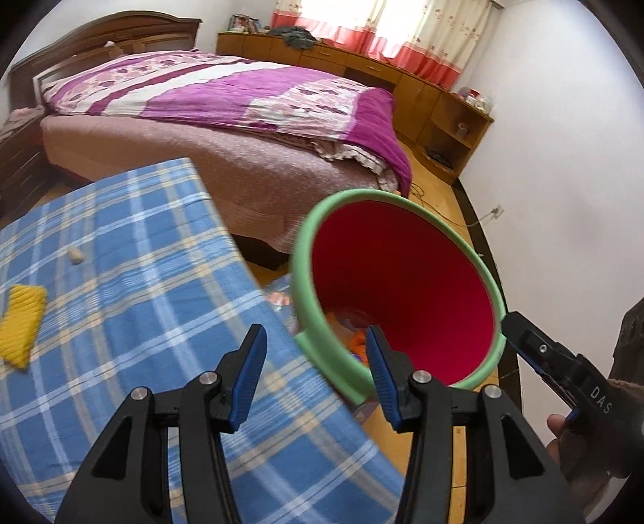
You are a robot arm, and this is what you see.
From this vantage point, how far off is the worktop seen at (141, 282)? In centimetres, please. The camera sees the worktop seen at (141, 282) at a depth of 17.5 cm.
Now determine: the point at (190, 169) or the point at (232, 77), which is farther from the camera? Of the two, the point at (190, 169) and the point at (232, 77), the farther is the point at (232, 77).
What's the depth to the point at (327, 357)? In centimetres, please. The camera sees the point at (327, 357) at a depth of 17.8 cm.
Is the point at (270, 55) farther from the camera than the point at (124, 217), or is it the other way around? Comparing the point at (124, 217) and the point at (270, 55), the more distant object is the point at (270, 55).
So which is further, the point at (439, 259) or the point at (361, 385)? As for the point at (439, 259) and the point at (361, 385), the farther away is the point at (439, 259).
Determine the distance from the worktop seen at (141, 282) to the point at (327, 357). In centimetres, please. The vector from the worktop seen at (141, 282) to the point at (327, 357) has a length of 17.0 cm.
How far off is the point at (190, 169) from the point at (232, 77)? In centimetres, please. The point at (232, 77) and the point at (190, 169) sit about 112.0 cm from each other.
